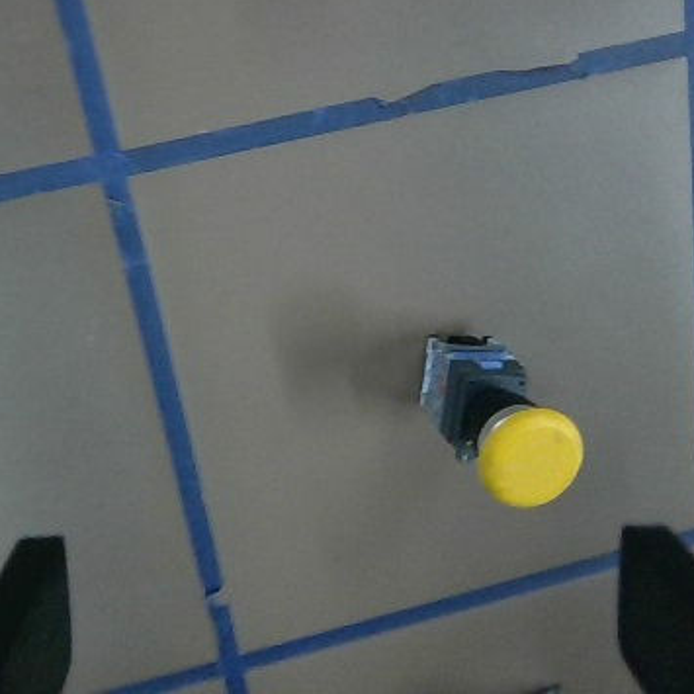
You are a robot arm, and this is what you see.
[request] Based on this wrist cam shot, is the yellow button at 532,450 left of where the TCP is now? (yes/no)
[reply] no
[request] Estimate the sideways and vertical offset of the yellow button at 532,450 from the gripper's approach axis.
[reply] right: 79 millimeters, then down: 35 millimeters
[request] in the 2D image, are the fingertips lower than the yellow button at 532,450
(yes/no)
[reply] yes
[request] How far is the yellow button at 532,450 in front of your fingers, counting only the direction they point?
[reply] 154 millimeters
